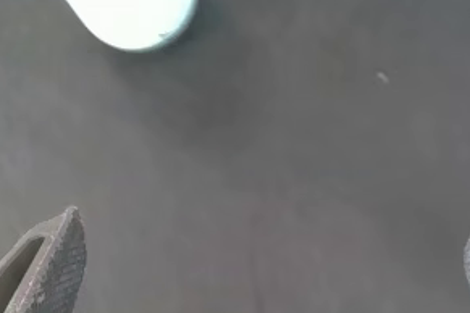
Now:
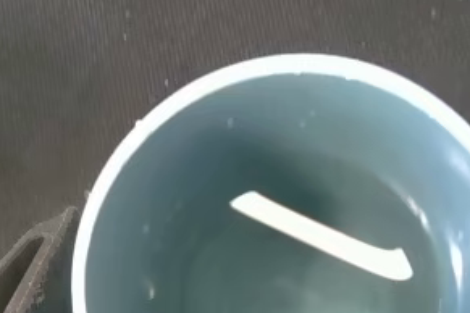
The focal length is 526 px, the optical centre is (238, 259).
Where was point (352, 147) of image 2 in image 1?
out of view
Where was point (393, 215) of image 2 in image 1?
out of view
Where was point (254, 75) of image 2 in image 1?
out of view
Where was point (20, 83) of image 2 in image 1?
out of view
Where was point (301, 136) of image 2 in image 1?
out of view
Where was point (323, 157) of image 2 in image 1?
out of view
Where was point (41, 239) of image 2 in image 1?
on the gripper
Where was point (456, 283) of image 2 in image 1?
out of view
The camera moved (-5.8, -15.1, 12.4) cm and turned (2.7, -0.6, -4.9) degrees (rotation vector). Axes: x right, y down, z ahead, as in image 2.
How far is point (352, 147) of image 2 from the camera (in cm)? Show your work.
In image 1: out of view, so can't triangulate
Depth ≈ 10.1 cm
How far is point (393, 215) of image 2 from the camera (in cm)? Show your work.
In image 1: out of view, so can't triangulate
Depth ≈ 11.1 cm
